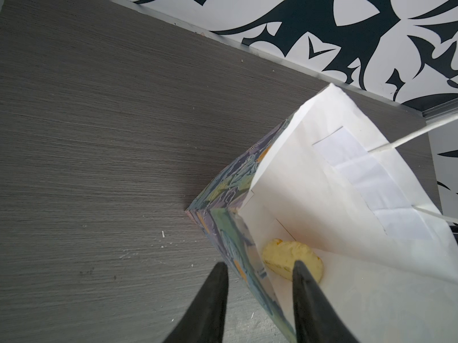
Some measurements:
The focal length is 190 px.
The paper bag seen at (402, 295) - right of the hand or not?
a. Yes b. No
a

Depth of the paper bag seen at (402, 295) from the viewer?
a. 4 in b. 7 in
b

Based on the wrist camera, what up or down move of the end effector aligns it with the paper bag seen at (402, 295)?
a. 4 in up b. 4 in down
b

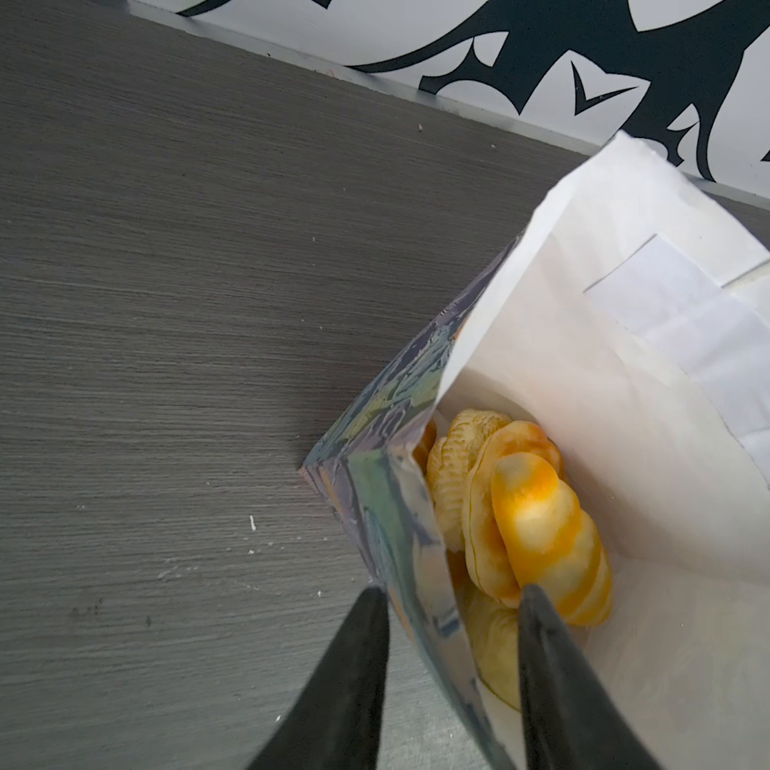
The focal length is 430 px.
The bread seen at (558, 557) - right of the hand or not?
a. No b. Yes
b

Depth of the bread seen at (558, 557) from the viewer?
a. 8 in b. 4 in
a

